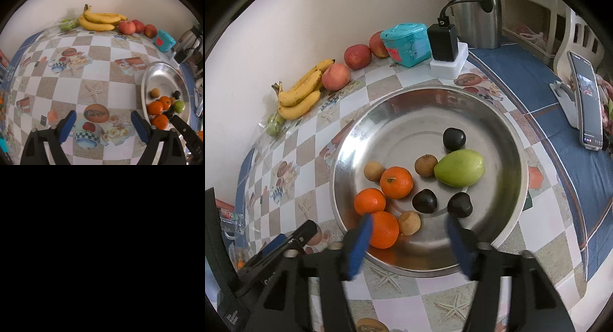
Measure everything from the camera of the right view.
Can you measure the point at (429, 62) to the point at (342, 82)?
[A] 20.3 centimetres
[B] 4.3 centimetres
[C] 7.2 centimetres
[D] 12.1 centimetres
A

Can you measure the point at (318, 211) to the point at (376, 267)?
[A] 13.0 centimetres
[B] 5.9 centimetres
A

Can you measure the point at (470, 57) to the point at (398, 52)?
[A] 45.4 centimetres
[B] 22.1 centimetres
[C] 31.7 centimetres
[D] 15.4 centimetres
D

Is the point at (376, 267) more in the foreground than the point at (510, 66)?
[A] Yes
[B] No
A

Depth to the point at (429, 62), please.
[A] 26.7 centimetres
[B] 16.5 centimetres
A

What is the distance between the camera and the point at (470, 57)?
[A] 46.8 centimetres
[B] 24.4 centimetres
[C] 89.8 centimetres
B

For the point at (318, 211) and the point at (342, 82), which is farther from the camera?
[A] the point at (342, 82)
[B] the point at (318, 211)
A

